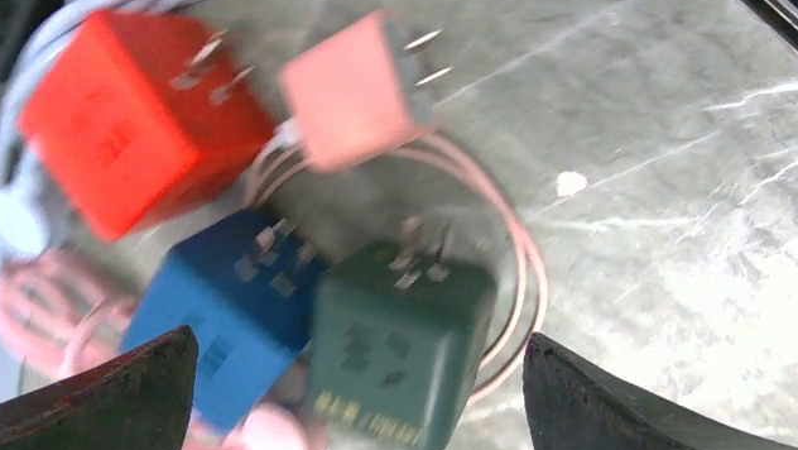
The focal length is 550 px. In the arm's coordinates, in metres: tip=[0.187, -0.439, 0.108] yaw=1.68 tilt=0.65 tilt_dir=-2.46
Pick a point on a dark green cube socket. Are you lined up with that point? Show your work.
Dark green cube socket: pixel (404, 305)
Where the gripper would land if lowered straight down: (403, 299)
Error right in the picture: about 0.002 m
Error up in the picture: about 0.000 m
Picture right, in the arm's axes = (cos(yaw), sin(yaw)) = (cos(1.68), sin(1.68)) = (-0.109, 0.994)
Picture up, in the arm's axes = (-sin(yaw), cos(yaw)) = (-0.994, -0.109)
Move = error right * picture right + error up * picture up = 0.002 * (-0.109, 0.994) + 0.000 * (-0.994, -0.109) = (0.000, 0.002) m
Goal = tip + move = (0.187, -0.439) + (0.000, 0.002) = (0.187, -0.437) m
Length of the move = sqrt(0.000^2 + 0.002^2) = 0.002 m
Lined up (within 0.02 m)? 0.002 < 0.02, so yes
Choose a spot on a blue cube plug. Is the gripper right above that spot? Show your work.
Blue cube plug: pixel (232, 286)
Where the gripper would land if lowered straight down: (403, 299)
Error right in the picture: about -0.064 m
Error up in the picture: about -0.003 m
Picture right, in the arm's axes = (cos(yaw), sin(yaw)) = (cos(1.68), sin(1.68)) = (-0.109, 0.994)
Picture up, in the arm's axes = (-sin(yaw), cos(yaw)) = (-0.994, -0.109)
Move = error right * picture right + error up * picture up = -0.064 * (-0.109, 0.994) + (-0.003) * (-0.994, -0.109) = (0.010, -0.063) m
Goal = tip + move = (0.187, -0.439) + (0.010, -0.063) = (0.197, -0.502) m
Length of the move = sqrt(0.010^2 + (-0.063)^2) = 0.064 m
Lined up (within 0.02 m)? 0.064 >= 0.02, so no
